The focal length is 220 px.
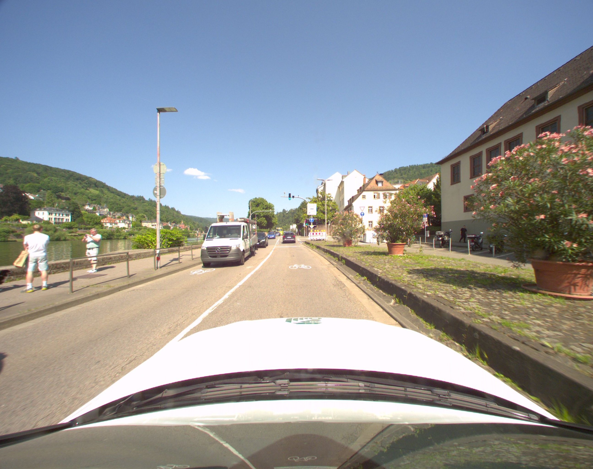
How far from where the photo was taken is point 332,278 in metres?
7.20

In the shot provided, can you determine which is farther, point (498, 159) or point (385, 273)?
point (385, 273)

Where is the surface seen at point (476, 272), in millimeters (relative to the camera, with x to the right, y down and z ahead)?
(4679, 1028, 5899)

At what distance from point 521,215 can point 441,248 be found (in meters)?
17.2

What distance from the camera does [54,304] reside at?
16.0 ft

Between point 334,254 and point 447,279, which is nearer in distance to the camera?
point 447,279

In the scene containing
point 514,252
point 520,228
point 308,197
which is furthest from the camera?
point 308,197

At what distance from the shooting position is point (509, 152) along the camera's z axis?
4183 millimetres

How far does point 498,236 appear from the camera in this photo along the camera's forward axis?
172 inches

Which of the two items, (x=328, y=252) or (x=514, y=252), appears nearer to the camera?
(x=514, y=252)

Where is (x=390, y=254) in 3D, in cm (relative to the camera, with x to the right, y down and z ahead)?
(403, 94, 994)

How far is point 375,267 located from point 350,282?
885mm

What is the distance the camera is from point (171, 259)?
12864 mm

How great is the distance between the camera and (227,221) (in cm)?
1477

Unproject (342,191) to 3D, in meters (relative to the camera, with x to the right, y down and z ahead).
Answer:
(12.02, -12.00, 64.09)

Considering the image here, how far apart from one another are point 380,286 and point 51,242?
30.2 ft

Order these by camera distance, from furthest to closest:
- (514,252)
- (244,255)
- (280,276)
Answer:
(244,255) > (280,276) > (514,252)

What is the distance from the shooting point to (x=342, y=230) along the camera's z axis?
15964 millimetres

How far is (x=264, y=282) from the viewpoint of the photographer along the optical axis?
23.1 feet

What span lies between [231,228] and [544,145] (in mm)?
12770

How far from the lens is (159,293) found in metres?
6.04

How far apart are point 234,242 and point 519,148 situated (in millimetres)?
10136

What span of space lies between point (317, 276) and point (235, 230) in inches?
280
